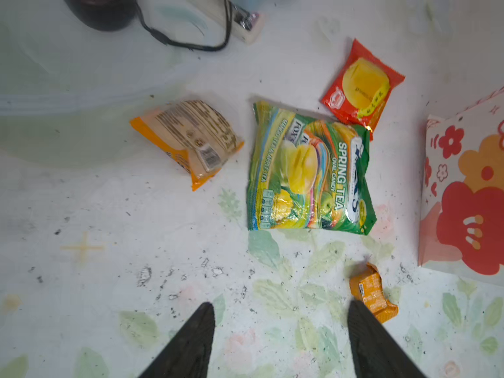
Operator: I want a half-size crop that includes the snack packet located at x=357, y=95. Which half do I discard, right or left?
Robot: left
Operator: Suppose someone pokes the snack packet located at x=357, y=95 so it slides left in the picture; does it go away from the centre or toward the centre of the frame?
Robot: toward the centre
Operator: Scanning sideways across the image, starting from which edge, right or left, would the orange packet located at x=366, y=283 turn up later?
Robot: left
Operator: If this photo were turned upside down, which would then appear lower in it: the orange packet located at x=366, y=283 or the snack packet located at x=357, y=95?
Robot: the snack packet
